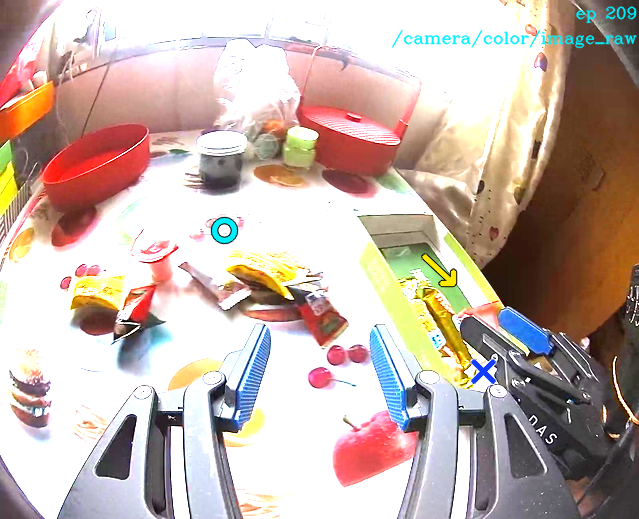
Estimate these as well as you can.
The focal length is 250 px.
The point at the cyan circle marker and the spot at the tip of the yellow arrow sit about 0.300m from each other.
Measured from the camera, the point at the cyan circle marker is 0.264m away.
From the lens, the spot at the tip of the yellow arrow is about 0.299m away.
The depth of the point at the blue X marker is 0.218m.
